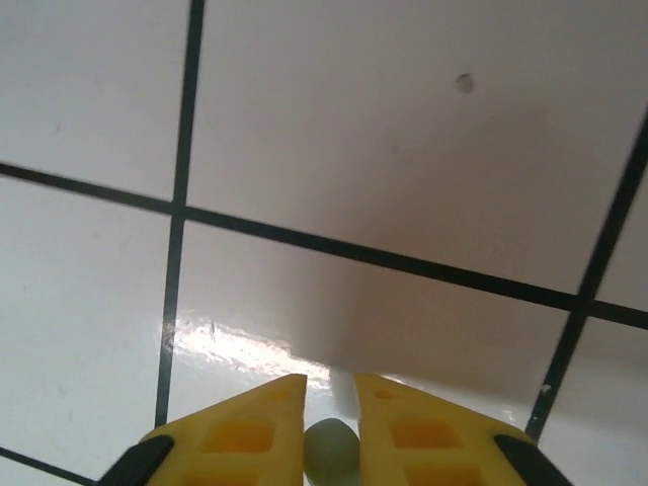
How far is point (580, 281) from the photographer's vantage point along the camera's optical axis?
0.09 metres

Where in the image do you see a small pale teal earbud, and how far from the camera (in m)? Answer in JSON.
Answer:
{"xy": [330, 453], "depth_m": 0.088}

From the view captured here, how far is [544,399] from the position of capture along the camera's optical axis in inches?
3.77

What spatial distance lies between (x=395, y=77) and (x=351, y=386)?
76mm

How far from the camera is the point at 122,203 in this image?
0.351ft

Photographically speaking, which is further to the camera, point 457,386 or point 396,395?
point 457,386

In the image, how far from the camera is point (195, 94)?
0.10 meters

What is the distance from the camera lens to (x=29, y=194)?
0.11 m

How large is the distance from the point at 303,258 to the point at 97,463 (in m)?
0.10

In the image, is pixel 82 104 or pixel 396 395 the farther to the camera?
pixel 82 104

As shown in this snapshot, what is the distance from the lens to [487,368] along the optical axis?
0.10 metres

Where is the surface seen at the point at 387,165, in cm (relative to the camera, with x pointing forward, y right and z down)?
(9.1, 1.4, -1.9)

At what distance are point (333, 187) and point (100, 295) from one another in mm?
76

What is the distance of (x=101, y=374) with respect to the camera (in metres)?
0.12

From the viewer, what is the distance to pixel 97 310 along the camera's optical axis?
0.12m

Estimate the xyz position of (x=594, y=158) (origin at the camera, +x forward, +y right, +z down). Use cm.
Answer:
(8.2, 5.6, -1.8)

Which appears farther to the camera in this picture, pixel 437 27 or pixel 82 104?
pixel 82 104

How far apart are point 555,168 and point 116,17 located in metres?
0.11
